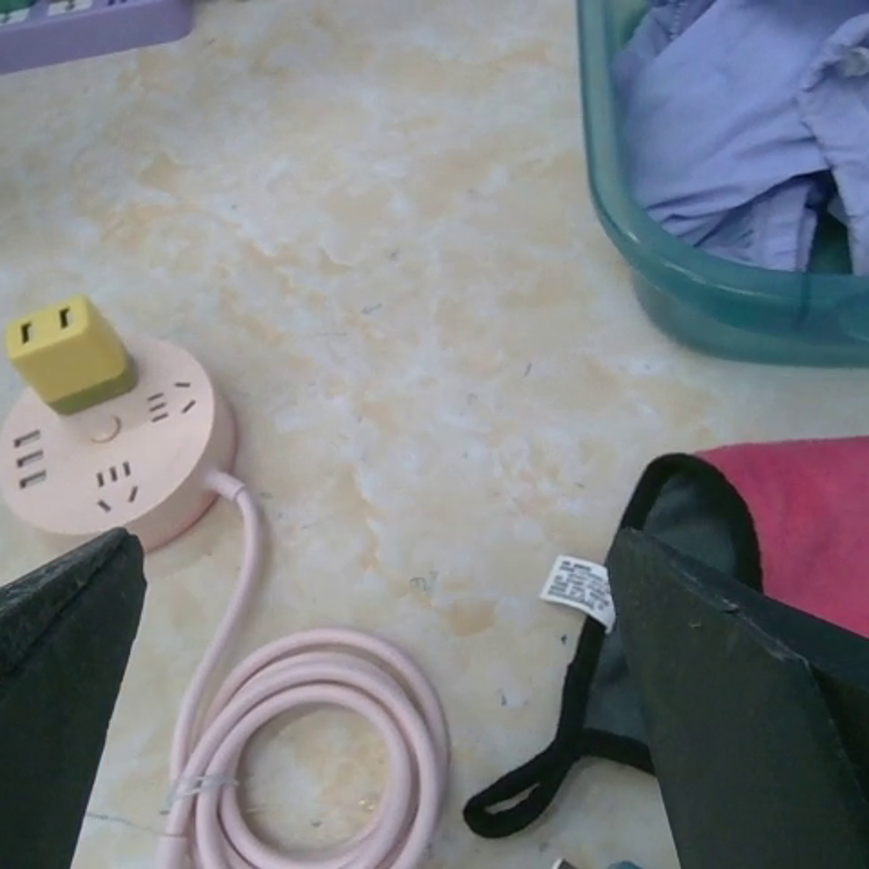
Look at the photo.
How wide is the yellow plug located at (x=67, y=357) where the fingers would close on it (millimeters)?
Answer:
roughly 44 millimeters
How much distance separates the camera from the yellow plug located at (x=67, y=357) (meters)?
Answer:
Roughly 0.34 meters.
